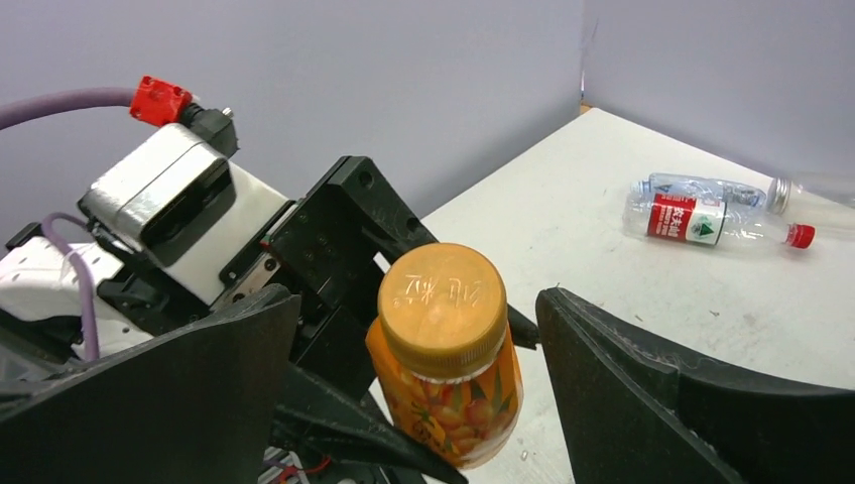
Distance between end-effector fingertips and the orange bottle at (441, 345) in inches?
Answer:
1.2
